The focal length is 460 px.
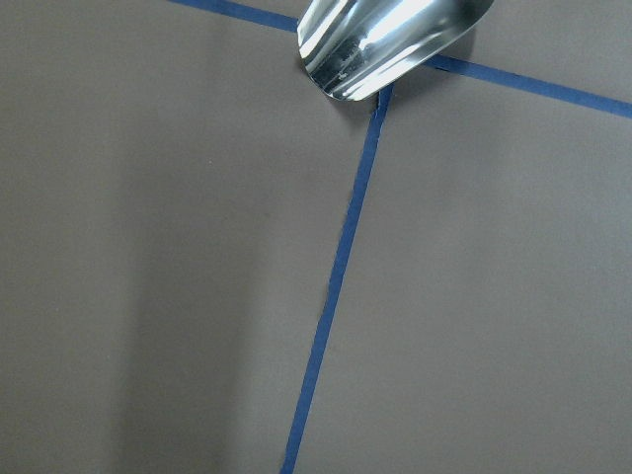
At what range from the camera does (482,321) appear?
0.348 m

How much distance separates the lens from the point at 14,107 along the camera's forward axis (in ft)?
1.111

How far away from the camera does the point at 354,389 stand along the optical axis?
1.159 ft

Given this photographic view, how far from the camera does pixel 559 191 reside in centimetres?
33.9

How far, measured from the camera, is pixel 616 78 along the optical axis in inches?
13.07

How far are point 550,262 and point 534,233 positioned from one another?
2.5 cm

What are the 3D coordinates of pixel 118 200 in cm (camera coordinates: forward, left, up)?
(34.4, 14.9, 2.6)

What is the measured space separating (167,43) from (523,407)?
0.384 m

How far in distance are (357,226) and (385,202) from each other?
0.089ft

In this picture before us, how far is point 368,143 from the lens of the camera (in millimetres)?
338

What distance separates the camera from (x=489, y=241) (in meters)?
0.343

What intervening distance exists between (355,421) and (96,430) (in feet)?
0.666

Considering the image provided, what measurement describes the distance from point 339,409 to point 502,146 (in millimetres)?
234

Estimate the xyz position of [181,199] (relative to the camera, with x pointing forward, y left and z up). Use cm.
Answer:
(34.3, 10.2, 2.7)

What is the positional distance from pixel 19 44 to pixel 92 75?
2.30 inches

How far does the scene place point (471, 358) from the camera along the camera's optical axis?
35.0cm

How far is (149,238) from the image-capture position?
0.346m

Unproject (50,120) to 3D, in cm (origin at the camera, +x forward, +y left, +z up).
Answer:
(33.9, 19.8, 8.5)
